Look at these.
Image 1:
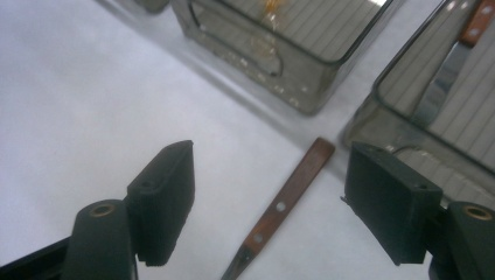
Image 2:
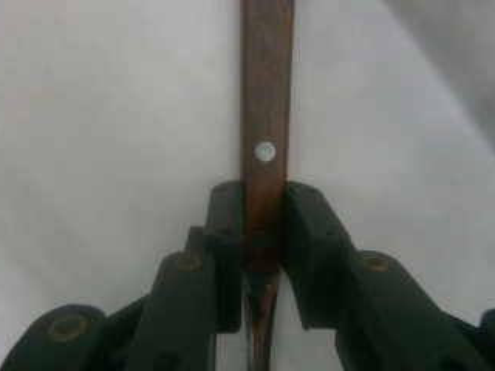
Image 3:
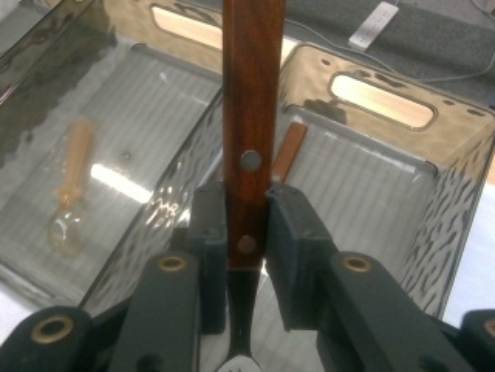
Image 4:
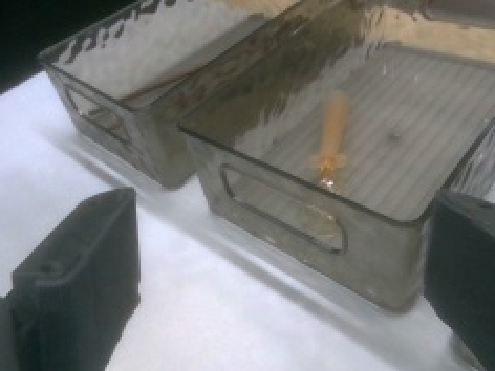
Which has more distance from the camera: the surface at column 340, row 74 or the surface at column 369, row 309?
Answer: surface at column 340, row 74
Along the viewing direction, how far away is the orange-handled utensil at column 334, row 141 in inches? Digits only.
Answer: 13.5
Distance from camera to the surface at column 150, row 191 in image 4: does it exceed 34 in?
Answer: nope
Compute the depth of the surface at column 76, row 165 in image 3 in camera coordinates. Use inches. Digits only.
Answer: 11.9
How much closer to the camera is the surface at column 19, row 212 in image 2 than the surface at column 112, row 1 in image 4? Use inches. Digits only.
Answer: 19.5
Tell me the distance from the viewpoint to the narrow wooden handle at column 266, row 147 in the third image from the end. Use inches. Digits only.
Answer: 3.4
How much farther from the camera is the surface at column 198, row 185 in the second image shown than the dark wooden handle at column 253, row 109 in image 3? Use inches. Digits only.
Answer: 1.3
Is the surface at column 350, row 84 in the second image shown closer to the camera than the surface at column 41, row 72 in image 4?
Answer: yep
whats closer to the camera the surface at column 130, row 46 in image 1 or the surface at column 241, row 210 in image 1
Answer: surface at column 241, row 210 in image 1
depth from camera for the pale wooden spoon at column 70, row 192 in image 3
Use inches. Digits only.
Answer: 11.4
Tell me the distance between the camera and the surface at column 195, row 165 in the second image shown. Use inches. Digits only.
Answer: 4.3
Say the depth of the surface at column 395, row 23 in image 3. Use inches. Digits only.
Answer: 52.5
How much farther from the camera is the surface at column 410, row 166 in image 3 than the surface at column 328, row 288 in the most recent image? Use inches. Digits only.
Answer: 2.1
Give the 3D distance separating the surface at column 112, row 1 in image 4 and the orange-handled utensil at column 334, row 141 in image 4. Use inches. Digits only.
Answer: 16.3
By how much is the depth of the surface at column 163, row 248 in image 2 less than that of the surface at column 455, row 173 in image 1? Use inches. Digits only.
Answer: 1.4
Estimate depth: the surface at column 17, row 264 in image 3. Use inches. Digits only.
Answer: 10.5
